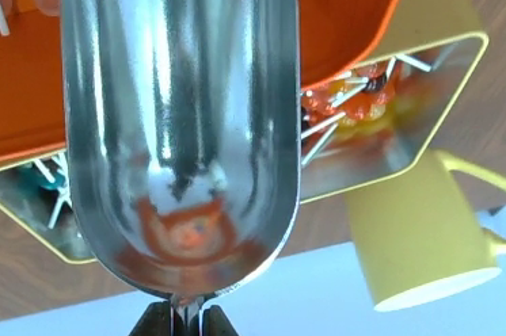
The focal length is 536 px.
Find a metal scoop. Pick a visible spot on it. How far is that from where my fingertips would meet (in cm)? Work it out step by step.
Where the fingertips would meet: at (187, 307), depth ≈ 14.9 cm
Metal scoop: at (179, 99), depth ≈ 13.0 cm
Ahead = object depth − fingertip depth = 13.0 − 14.9 = -1.9 cm
Right of the fingertips ≈ -0.2 cm
Down from the fingertips ≈ -5.3 cm
Total distance = √(ahead² + right² + down²) = √((-1.9)² + (-0.2)² + (-5.3)²) = 5.6 cm
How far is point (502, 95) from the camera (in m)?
0.340
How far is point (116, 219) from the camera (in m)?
0.134
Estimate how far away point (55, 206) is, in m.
0.270
